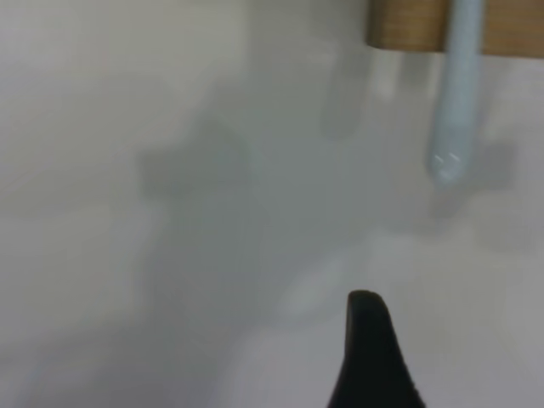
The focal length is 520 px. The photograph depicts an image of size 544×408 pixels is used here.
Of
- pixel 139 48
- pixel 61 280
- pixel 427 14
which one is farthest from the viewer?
pixel 61 280

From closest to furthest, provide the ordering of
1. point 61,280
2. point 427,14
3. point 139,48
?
point 427,14 < point 139,48 < point 61,280

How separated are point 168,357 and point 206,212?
0.261 ft

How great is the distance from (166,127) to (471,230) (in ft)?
0.470

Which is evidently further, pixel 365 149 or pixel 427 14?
pixel 365 149

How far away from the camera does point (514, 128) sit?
22.3 centimetres

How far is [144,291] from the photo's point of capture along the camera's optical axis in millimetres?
245

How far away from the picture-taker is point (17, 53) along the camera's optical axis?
0.679 ft

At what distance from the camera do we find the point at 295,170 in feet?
0.743

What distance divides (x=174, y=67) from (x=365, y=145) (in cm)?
8.5

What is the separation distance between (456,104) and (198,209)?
4.57 inches

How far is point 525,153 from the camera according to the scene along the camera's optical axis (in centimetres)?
22.7

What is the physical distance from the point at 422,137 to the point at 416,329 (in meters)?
0.096

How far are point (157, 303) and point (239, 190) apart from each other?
0.224 feet

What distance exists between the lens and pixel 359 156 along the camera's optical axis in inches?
8.87

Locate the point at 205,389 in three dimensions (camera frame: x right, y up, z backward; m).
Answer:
(-0.037, -0.091, -0.266)

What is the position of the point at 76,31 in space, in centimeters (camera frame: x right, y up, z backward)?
(-7.8, 7.0, -20.5)

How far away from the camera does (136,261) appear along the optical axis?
239 mm

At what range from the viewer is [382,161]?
22.6cm

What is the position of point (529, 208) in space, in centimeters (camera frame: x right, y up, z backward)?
(11.3, 0.1, -23.6)

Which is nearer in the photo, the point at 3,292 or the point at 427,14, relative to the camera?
the point at 427,14

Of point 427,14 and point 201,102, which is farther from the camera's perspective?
point 201,102

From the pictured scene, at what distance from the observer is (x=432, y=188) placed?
231 mm
